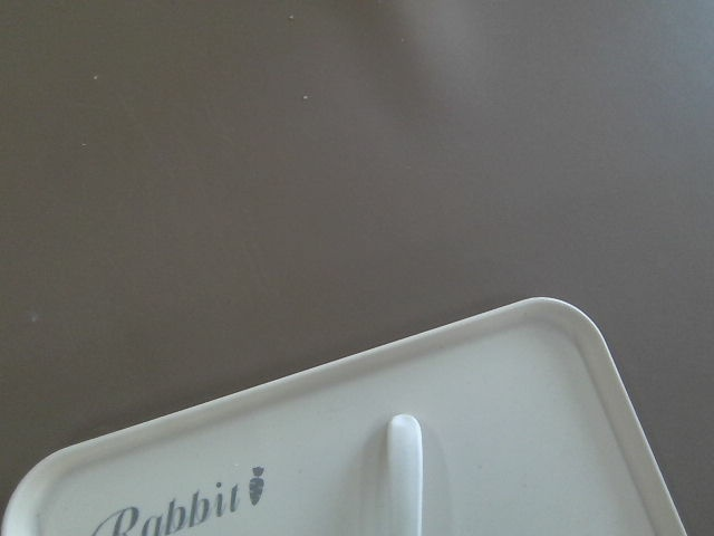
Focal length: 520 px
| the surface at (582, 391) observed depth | 284 millimeters |
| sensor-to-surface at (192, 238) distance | 288 millimeters |
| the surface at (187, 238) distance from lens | 287 millimeters |
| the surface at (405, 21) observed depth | 337 millimeters |
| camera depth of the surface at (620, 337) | 295 millimeters |
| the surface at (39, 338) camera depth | 267 millimeters |
